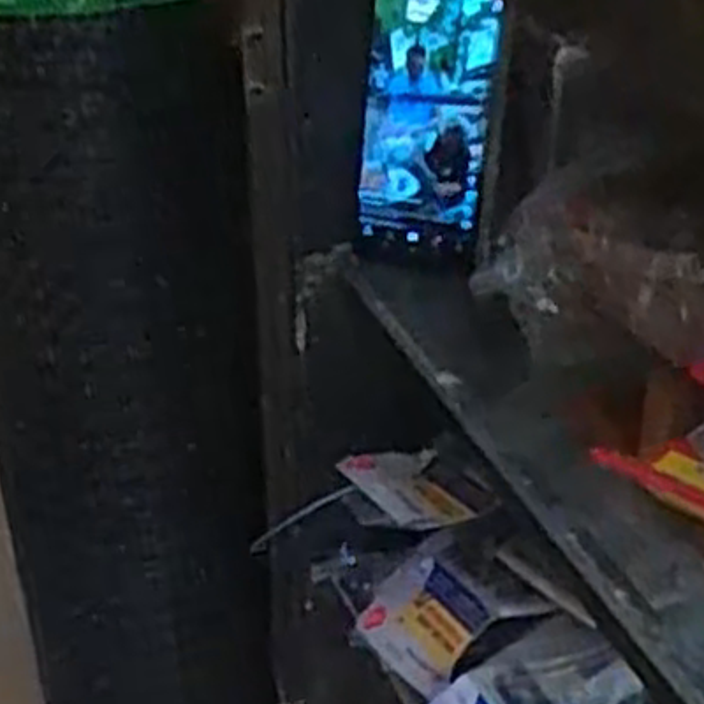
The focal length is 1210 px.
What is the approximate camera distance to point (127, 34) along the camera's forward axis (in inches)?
29.92

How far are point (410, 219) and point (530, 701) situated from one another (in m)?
0.288

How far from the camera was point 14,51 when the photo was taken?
2.540ft

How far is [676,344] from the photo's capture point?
18.81 inches

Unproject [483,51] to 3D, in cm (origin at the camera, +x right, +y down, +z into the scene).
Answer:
(7.2, -16.1, 68.0)

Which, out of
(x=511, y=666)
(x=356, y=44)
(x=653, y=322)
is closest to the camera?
(x=653, y=322)

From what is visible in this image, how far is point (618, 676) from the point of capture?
24.98 inches

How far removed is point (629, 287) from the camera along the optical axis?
48.3 cm

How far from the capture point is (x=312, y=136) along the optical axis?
0.734m

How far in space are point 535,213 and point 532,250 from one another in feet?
0.063

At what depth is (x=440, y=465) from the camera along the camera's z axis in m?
0.791

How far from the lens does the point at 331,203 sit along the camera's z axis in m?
0.742

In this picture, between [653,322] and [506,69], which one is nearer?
[653,322]

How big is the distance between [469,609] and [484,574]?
0.090ft

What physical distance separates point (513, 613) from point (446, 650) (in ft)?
0.193

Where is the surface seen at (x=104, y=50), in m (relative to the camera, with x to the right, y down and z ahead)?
(-0.151, -0.182, 0.774)

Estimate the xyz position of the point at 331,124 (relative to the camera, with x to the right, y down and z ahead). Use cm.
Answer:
(-1.1, -13.2, 73.1)

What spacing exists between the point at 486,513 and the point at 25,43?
403 mm

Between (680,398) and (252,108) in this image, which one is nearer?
(680,398)

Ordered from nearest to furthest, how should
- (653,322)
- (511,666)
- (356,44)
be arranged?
(653,322), (511,666), (356,44)

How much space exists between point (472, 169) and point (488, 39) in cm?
6.9

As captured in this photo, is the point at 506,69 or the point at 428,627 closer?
the point at 506,69

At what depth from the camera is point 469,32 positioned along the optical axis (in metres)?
0.683
